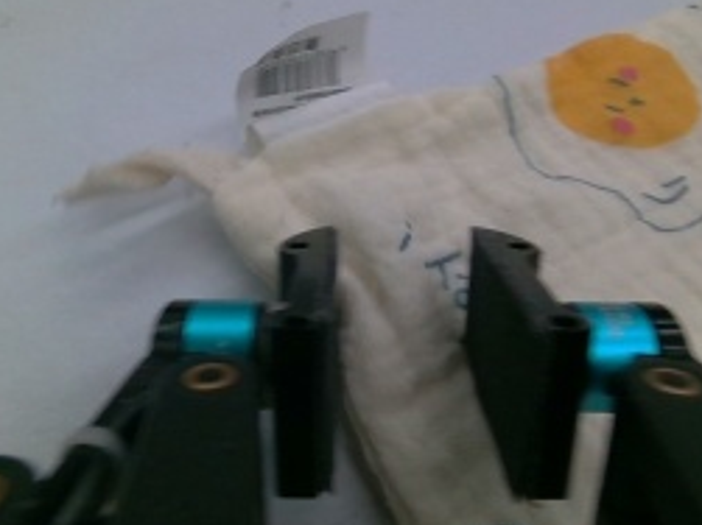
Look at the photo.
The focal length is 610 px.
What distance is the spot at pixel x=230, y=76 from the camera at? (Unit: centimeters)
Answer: 14.3 centimeters
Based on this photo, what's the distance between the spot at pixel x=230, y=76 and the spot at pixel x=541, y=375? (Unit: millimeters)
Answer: 105 millimeters
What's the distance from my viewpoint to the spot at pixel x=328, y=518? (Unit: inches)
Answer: 3.8 inches
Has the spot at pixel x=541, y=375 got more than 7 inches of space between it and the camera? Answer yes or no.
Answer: no
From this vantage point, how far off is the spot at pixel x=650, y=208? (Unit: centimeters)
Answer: 12.8 centimeters
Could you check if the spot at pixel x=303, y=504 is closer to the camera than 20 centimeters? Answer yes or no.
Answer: yes
